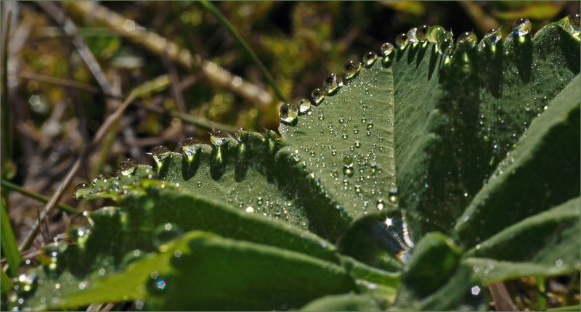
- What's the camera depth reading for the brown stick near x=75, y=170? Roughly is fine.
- 21 centimetres
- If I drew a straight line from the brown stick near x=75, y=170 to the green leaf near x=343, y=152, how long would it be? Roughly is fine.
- 9 centimetres
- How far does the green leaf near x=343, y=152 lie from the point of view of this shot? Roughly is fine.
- 14 centimetres
